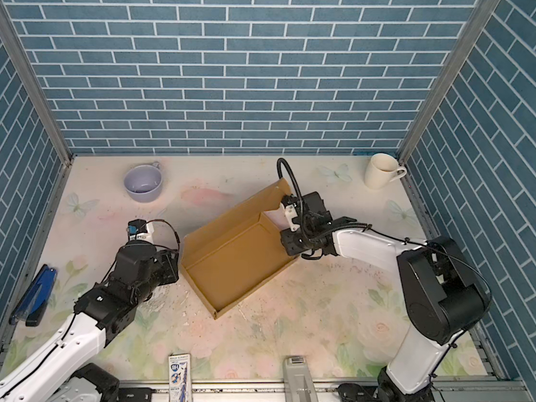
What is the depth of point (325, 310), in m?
0.891
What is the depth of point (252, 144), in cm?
125.9
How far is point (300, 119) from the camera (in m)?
1.167
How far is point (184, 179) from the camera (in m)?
1.170
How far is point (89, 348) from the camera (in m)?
0.533
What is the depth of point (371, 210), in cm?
110.7
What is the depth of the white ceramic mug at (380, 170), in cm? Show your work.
Real span ≈ 11.9 cm
Edges: (364, 179), (397, 160)
Apparent span = sqrt((397 - 364)^2 + (179 - 160)^2) = 38 px
Focal length ≈ 350 px
Depth = focal length * real span / apparent span = 350 * 11.9 / 38 = 109.6 cm
